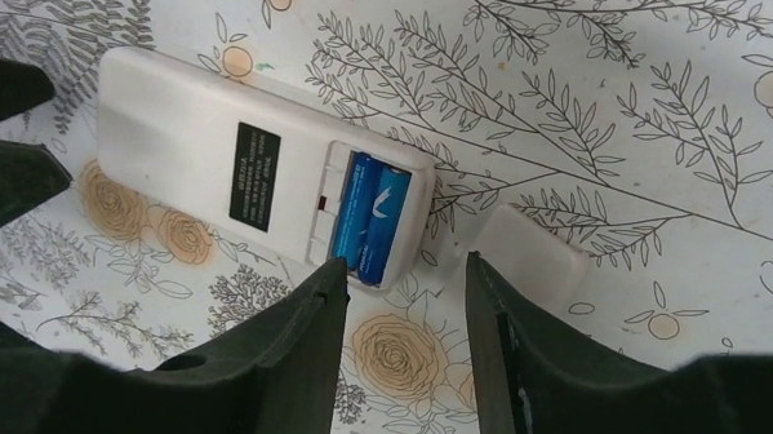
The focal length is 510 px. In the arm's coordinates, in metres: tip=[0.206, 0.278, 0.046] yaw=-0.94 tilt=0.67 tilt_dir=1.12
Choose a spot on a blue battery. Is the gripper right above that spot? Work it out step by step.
Blue battery: pixel (394, 182)
Going straight down, the gripper lands at: (439, 234)
Error right in the picture ≈ -0.010 m
Error up in the picture ≈ 0.021 m
Picture right, in the arm's axes = (cos(yaw), sin(yaw)) = (cos(-0.94), sin(-0.94)) = (0.590, -0.808)
Picture up, in the arm's axes = (-sin(yaw), cos(yaw)) = (0.808, 0.590)
Move = error right × picture right + error up × picture up = -0.010 × (0.590, -0.808) + 0.021 × (0.808, 0.590) = (0.011, 0.020) m
Target = tip + move = (0.206, 0.278) + (0.011, 0.020) = (0.217, 0.298) m
Distance to move = √(0.011² + 0.020²) = 0.023 m
Lined up (within 0.02 m)? 0.023 ≥ 0.02, so no
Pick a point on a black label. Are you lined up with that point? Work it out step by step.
Black label: pixel (257, 146)
Going straight down, the gripper lands at: (439, 234)
Error right in the picture ≈ -0.058 m
Error up in the picture ≈ 0.031 m
Picture right, in the arm's axes = (cos(yaw), sin(yaw)) = (cos(-0.94), sin(-0.94)) = (0.590, -0.808)
Picture up, in the arm's axes = (-sin(yaw), cos(yaw)) = (0.808, 0.590)
Move = error right × picture right + error up × picture up = -0.058 × (0.590, -0.808) + 0.031 × (0.808, 0.590) = (-0.009, 0.065) m
Target = tip + move = (0.206, 0.278) + (-0.009, 0.065) = (0.197, 0.343) m
Distance to move = √((-0.009)² + 0.065²) = 0.066 m
Lined up (within 0.02 m)? 0.066 ≥ 0.02, so no
